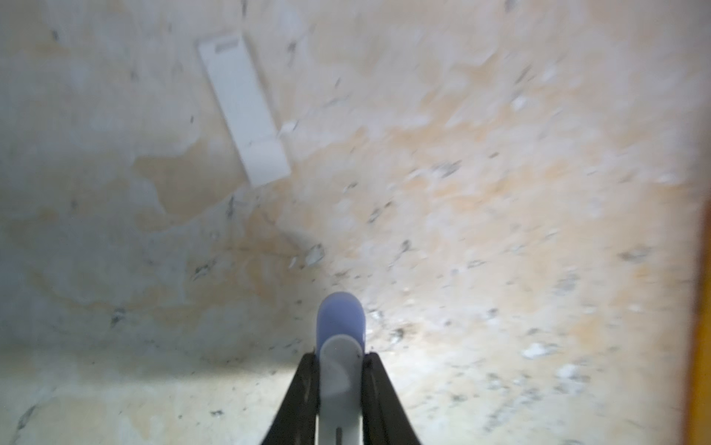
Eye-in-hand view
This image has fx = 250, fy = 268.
[INFO] pixel column 487, row 101 camera range (cm): 12.9
[INFO] pixel column 487, row 101 to pixel column 187, row 329 straight line (cm): 17.8
[INFO] farther item, pixel column 564, row 67 vs pixel column 227, row 293: pixel column 564, row 67
[INFO] pixel column 363, row 253 ↔ pixel column 227, row 293 distance (cm): 6.4
[INFO] camera range to pixel column 187, row 329 (cm): 11.1
[INFO] estimated depth of pixel column 267, row 71 (cm): 11.0
